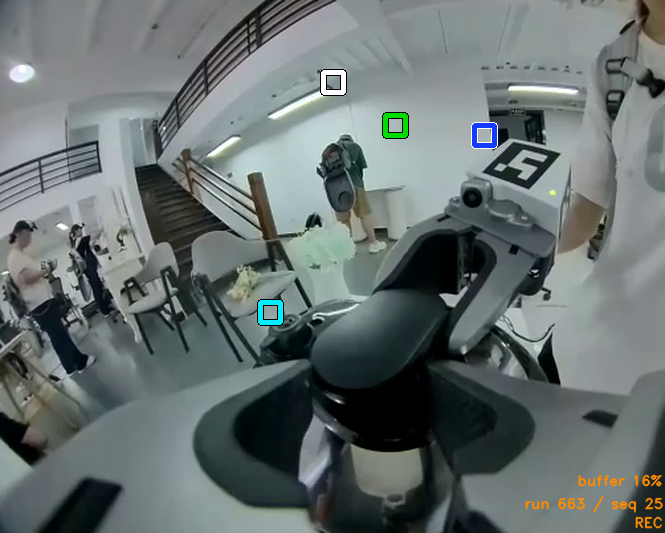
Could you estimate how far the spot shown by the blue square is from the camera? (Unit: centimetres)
189 centimetres.
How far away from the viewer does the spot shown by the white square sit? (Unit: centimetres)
253 centimetres.
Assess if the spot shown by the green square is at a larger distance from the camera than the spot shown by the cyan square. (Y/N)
Y.
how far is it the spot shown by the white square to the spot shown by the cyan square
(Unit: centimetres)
345 centimetres.
